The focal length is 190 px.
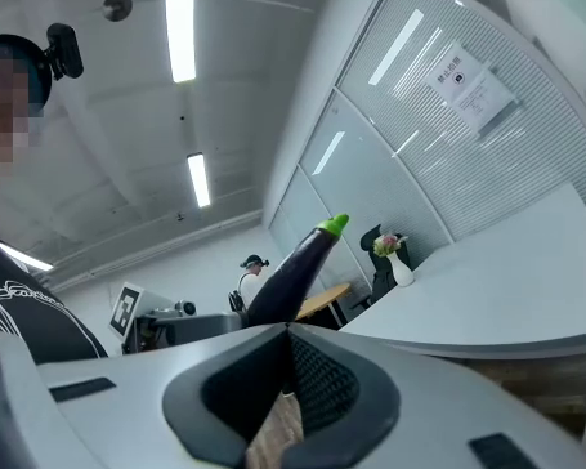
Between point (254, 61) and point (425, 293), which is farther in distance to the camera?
point (254, 61)

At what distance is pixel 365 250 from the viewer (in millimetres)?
1884

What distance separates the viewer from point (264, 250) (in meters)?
4.521

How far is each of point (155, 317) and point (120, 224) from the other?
17.097 ft

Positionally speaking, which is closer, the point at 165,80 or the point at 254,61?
the point at 165,80

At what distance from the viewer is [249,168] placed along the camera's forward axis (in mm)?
4112

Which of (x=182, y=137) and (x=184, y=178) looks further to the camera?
(x=184, y=178)

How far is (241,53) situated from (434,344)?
3.333m

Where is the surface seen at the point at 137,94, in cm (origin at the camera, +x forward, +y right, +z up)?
(184.0, -210.0, 187.1)

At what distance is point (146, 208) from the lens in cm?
368.7

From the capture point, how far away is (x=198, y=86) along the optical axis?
218.3cm

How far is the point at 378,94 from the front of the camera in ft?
4.138

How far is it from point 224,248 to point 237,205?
1085mm

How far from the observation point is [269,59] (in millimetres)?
2217

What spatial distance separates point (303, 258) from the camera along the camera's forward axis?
0.560ft

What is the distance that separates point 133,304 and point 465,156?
5.132ft

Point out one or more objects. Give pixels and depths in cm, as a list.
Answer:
- eggplant (298, 267): 16.9 cm

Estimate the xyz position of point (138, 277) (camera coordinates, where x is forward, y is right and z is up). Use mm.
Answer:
(3656, -3470, -983)
